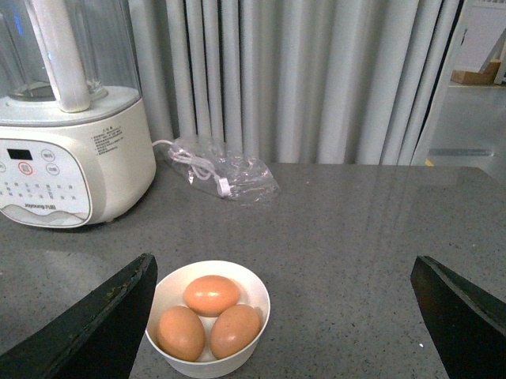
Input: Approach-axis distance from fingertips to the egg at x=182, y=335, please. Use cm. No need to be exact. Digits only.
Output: 10
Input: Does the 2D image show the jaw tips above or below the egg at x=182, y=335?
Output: above
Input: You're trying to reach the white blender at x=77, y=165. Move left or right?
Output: left
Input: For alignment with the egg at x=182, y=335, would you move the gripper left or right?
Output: left
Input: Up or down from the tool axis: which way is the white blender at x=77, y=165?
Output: down
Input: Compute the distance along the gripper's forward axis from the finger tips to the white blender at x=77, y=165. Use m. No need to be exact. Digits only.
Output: 0.28
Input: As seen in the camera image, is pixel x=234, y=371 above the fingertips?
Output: no
